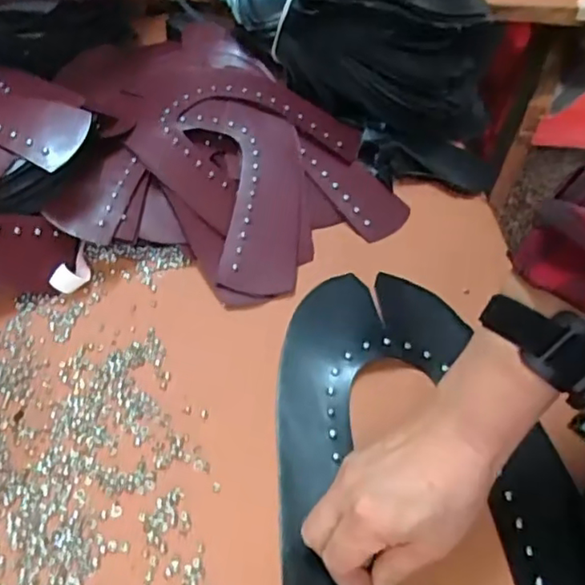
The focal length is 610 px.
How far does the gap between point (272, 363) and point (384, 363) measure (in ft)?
0.282

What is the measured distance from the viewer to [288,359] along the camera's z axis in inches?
19.34

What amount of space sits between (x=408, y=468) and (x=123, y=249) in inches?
12.08

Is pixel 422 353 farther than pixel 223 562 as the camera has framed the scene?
Yes

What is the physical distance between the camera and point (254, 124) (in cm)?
60.5

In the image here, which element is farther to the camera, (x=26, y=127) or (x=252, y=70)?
(x=252, y=70)

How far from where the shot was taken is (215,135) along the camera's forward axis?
60.2 cm

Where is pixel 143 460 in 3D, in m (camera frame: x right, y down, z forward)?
(-0.105, 0.115, 0.426)

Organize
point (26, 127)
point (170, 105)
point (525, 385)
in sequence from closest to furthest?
point (525, 385) → point (26, 127) → point (170, 105)

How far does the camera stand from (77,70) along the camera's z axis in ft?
1.927

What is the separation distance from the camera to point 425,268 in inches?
21.95

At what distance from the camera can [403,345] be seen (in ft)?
1.649

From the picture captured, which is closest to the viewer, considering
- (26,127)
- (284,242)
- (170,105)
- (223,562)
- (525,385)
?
(525,385)

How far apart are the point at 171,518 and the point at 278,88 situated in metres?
0.442

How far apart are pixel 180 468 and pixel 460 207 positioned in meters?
0.358

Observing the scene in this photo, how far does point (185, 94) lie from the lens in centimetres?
62.5

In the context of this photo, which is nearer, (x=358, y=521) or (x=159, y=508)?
(x=358, y=521)

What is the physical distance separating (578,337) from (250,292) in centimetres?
25.9

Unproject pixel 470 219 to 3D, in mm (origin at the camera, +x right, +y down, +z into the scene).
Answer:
(166, -71, 593)

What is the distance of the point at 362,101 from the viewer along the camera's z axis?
2.116 ft

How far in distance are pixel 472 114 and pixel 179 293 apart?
1.280ft

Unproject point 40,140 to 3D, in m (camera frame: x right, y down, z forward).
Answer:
(-0.208, -0.125, 0.470)

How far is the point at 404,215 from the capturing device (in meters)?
0.597
